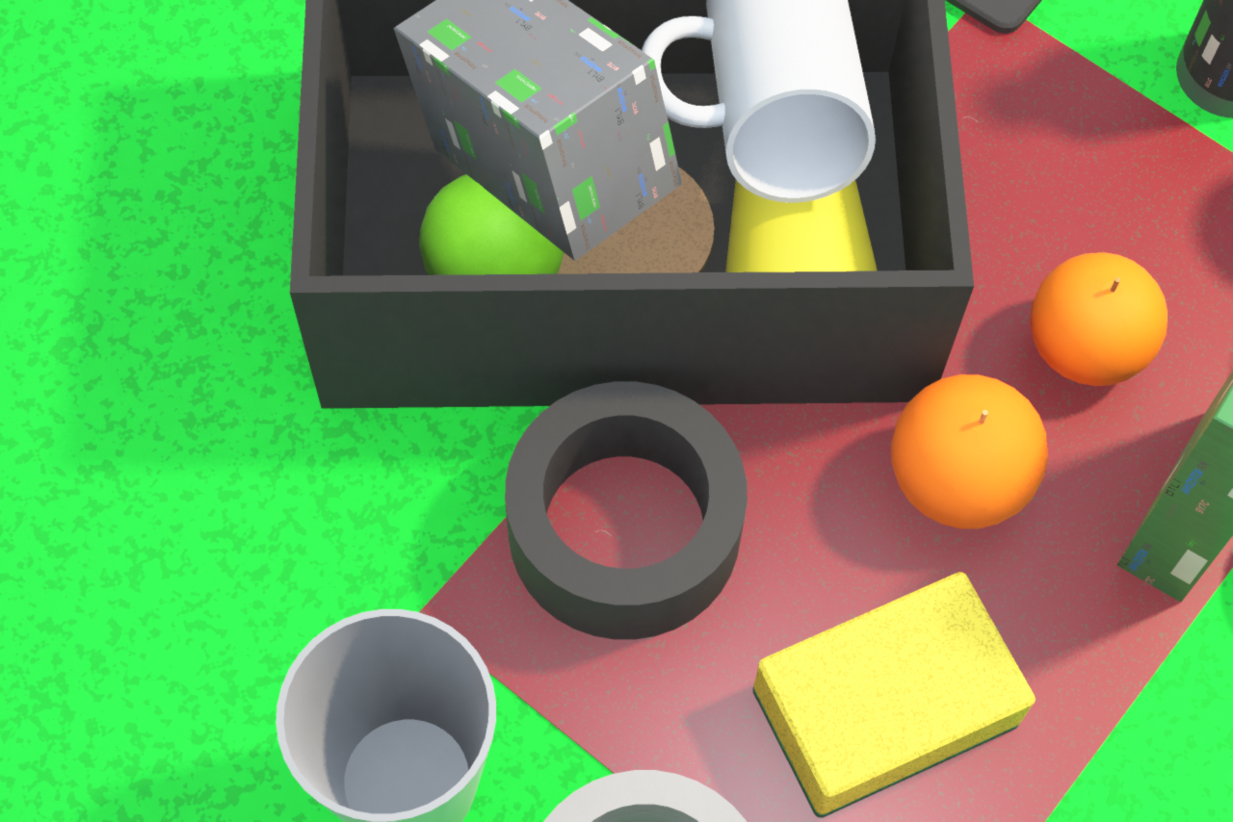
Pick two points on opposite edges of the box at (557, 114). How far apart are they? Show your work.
Real size: about 13.9 cm
Endpoints: (424, 8), (661, 197)
Size in pixels = sqrt((661 - 424)^2 + (197 - 8)^2) = 303 px
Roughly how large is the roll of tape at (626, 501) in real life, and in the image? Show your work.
Real size: about 12.0 cm
Endpoints: (626, 381), (626, 639)
Size in pixels = 639 - 381 = 258 px
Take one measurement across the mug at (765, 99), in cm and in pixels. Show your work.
Real size: about 9.0 cm
Endpoints: (669, 119), (863, 79)
Size in pixels = sqrt((863 - 669)^2 + (119 - 79)^2) = 198 px
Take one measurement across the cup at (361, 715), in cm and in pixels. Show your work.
Real size: about 8.8 cm
Endpoints: (276, 715), (495, 715)
Size in pixels = 495 - 276 = 219 px
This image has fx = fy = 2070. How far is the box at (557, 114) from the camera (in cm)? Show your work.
Depth = focal length * real size / size in pixels = 2070 * 13.9 / 303 = 95.0 cm
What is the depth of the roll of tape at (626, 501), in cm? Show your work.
Depth = focal length * real size / size in pixels = 2070 * 12.0 / 258 = 96.3 cm
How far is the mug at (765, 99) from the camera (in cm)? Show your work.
Depth = focal length * real size / size in pixels = 2070 * 9.0 / 198 = 94.1 cm
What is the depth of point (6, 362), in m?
1.023
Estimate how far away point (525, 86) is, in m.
0.906
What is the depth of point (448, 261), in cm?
98.4
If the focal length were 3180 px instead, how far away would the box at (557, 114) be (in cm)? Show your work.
Depth = focal length * real size / size in pixels = 3180 * 13.9 / 303 = 145.9 cm
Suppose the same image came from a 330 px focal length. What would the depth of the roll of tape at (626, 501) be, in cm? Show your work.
Depth = focal length * real size / size in pixels = 330 * 12.0 / 258 = 15.3 cm
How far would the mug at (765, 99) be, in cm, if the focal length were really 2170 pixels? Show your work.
Depth = focal length * real size / size in pixels = 2170 * 9.0 / 198 = 98.6 cm
